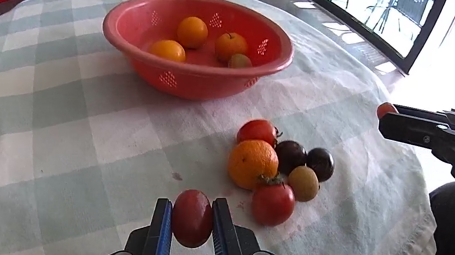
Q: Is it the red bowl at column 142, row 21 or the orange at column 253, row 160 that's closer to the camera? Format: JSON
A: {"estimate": "orange"}
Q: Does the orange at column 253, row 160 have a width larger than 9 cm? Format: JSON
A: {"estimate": false}
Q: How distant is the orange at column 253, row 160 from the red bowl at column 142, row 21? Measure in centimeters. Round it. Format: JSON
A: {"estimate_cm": 24}
